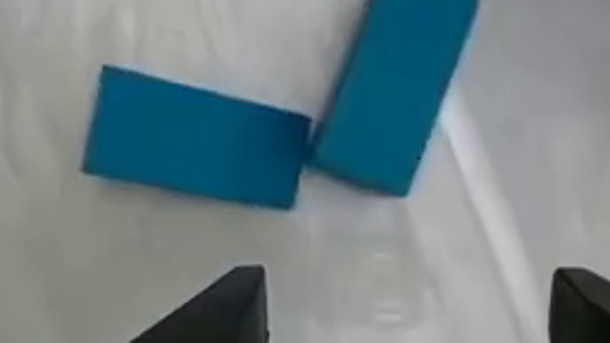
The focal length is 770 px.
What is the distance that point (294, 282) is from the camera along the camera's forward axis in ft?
0.802

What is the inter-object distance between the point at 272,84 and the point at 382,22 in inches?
1.79

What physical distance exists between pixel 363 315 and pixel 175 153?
0.259 ft

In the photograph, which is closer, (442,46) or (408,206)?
(442,46)

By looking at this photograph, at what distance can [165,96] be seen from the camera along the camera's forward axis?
0.222 m

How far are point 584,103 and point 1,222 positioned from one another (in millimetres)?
191

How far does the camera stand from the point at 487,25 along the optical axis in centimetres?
25.2

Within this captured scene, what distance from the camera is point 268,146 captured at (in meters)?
0.237

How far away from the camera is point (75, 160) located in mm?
240

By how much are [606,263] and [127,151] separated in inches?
6.22

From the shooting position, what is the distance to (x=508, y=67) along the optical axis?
0.252m

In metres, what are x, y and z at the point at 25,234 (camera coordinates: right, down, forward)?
(-0.085, 0.019, 0.238)

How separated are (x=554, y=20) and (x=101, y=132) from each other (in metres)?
0.150

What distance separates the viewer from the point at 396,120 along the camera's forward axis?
21.6cm

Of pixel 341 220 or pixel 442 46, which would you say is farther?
pixel 341 220

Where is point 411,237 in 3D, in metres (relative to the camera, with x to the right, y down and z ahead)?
(0.034, 0.021, 0.248)

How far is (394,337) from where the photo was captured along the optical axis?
0.246m

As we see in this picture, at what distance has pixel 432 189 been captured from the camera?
0.817 ft

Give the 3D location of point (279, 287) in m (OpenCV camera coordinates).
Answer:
(-0.008, 0.036, 0.244)

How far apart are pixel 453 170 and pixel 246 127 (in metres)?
0.069
